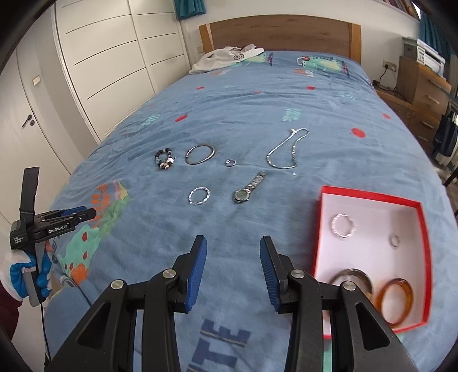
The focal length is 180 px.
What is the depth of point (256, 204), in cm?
27.7
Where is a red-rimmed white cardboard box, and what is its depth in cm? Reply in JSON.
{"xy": [379, 216], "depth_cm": 21.8}
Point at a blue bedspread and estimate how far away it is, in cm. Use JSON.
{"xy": [242, 109], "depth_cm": 51.0}
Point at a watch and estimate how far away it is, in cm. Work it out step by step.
Position in the image: (242, 194)
Edges: (234, 201), (263, 178)
Size in pixels = sqrt((263 - 234)^2 + (201 - 178)^2) = 37 px
Real size: about 6.6 cm
Depth = focal length * real size / size in pixels = 180 * 6.6 / 37 = 32.1 cm
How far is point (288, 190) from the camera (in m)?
0.282
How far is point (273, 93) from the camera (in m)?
0.582
